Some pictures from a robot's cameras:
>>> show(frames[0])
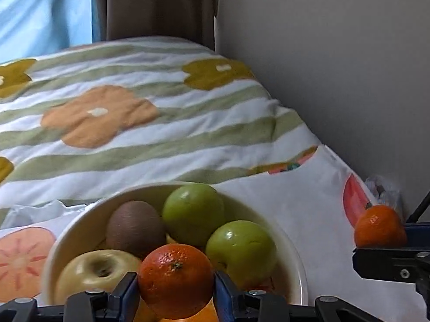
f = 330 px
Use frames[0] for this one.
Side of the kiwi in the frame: left.
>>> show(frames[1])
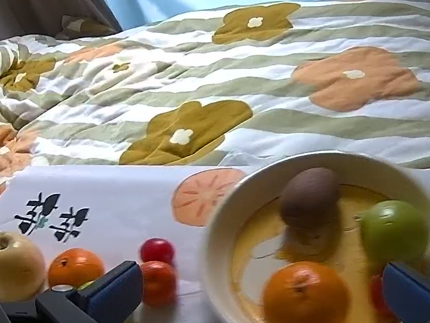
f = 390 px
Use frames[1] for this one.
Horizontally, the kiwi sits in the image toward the right.
